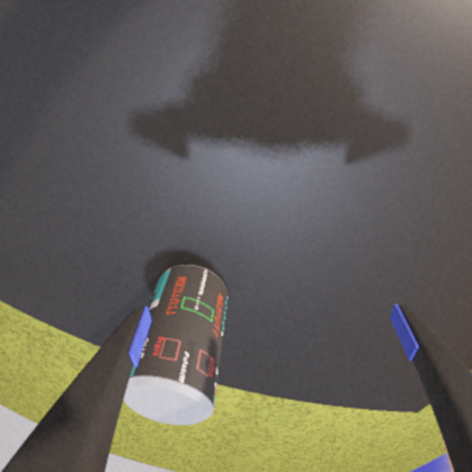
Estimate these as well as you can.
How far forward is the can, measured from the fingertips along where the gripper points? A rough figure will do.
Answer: Roughly 41 mm
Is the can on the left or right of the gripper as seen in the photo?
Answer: Left
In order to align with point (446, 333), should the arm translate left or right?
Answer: Right
